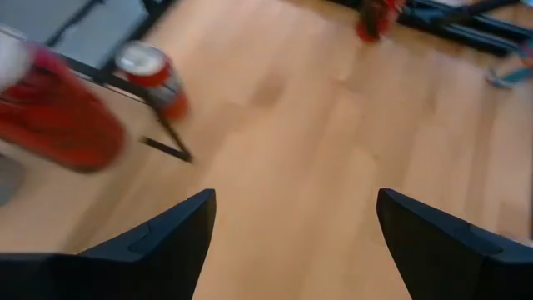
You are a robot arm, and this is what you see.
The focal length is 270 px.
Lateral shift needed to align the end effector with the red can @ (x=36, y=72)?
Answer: Left by 6.0 inches.
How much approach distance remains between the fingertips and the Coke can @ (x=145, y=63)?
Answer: 10.3 inches.
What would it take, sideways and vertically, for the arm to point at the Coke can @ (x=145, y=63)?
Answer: Left by 6.6 inches, then up by 1.8 inches.
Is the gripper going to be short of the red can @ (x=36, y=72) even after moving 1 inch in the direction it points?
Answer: Yes.
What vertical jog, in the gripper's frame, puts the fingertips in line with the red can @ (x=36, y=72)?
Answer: Up by 1.8 inches.
